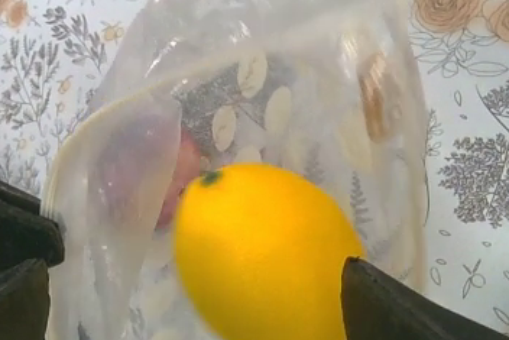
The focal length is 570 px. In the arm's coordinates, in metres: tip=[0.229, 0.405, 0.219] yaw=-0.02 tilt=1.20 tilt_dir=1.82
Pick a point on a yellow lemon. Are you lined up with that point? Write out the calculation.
Yellow lemon: pixel (265, 240)
Where the gripper would land, going straight down: (236, 280)
Offset right in the image ≈ 0.010 m
Offset up in the image ≈ 0.011 m
Image right, in the arm's axes = (cos(yaw), sin(yaw)) = (cos(-0.02), sin(-0.02)) = (1.000, -0.020)
Image up, in the arm's axes = (-sin(yaw), cos(yaw)) = (0.020, 1.000)
Move = offset right × image right + offset up × image up = 0.010 × (1.000, -0.020) + 0.011 × (0.020, 1.000) = (0.010, 0.011) m
Goal = tip + move = (0.229, 0.405) + (0.010, 0.011) = (0.239, 0.416) m
Length of the move = √(0.010² + 0.011²) = 0.015 m
Lined up (within 0.02 m)? 0.015 < 0.02, so yes
